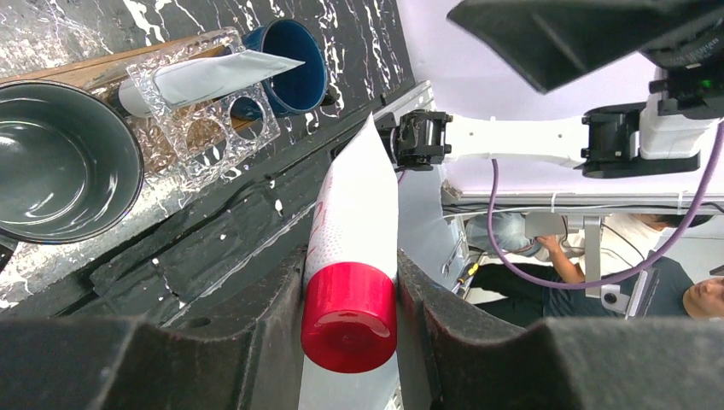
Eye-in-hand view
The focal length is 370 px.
**how far away is the red-capped toothpaste tube at <350, 269> from the camera in this shot
(Unit: mm)**
112

**Looking at the picture, what's the actual width of the red-capped toothpaste tube at <350, 269>? (Unit: mm)**
30

